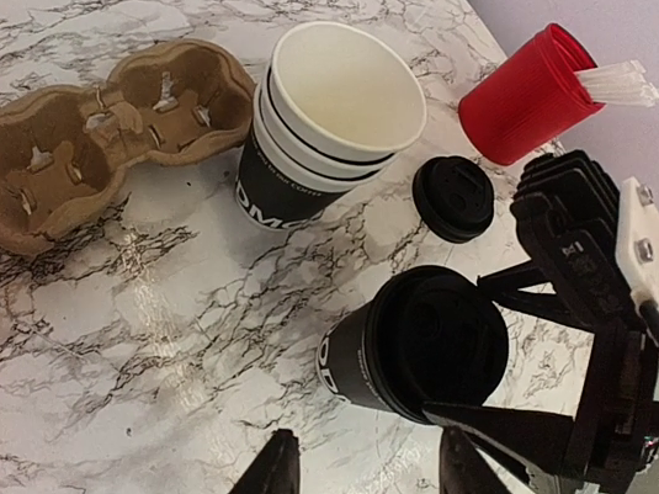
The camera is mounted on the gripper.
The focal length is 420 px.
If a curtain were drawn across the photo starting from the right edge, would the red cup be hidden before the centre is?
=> Yes.
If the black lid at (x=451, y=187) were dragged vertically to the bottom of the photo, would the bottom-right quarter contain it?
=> Yes.
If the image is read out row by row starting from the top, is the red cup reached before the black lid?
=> Yes.
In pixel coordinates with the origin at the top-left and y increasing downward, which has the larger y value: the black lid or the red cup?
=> The black lid.
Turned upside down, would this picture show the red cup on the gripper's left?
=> Yes.
